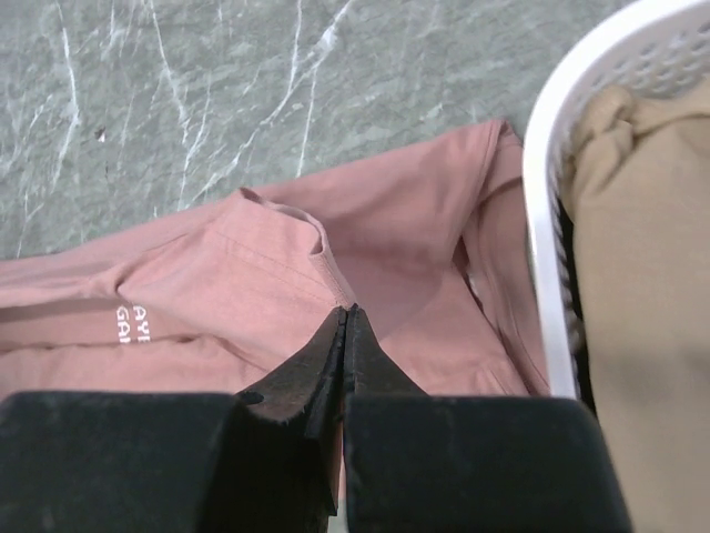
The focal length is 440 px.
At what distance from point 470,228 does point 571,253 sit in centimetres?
7.6

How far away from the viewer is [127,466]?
0.100 feet

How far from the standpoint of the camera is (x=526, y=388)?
257 mm

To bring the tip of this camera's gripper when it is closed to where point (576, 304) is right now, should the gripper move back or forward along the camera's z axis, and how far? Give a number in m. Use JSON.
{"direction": "forward", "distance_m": 0.051}

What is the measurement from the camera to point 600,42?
0.598ft

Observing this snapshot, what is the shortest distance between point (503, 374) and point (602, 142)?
137mm

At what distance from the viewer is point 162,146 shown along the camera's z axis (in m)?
0.37

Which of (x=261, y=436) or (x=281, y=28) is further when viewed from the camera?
(x=281, y=28)

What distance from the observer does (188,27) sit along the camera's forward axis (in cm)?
37.0

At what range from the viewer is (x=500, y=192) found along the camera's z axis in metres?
0.27

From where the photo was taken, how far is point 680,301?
17.7cm

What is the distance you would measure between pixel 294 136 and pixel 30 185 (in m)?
0.30

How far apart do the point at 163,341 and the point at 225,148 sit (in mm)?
164

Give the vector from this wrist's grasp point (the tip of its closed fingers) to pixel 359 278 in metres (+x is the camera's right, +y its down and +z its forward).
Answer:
(0.003, -0.010, 0.132)

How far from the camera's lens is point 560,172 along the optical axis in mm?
210

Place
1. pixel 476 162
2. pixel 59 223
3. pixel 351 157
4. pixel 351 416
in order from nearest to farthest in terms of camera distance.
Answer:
1. pixel 351 416
2. pixel 476 162
3. pixel 351 157
4. pixel 59 223

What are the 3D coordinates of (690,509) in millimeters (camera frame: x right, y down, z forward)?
(122, 91, 162)

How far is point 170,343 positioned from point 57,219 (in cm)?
18.7

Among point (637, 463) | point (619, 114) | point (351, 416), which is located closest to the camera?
point (351, 416)

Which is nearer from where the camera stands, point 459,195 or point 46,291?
point 459,195

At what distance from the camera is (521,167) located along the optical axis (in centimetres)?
26.0

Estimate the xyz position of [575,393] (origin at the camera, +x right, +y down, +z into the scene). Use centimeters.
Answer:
(8.8, 5.4, 18.0)

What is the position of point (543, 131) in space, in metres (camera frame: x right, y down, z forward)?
(0.078, -0.058, 0.188)

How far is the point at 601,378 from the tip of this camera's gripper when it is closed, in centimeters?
11.4

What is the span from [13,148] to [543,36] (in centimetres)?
49.9

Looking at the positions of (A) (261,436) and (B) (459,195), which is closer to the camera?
(A) (261,436)

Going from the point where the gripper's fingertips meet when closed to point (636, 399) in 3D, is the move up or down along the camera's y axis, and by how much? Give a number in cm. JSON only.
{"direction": "down", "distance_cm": 3.6}
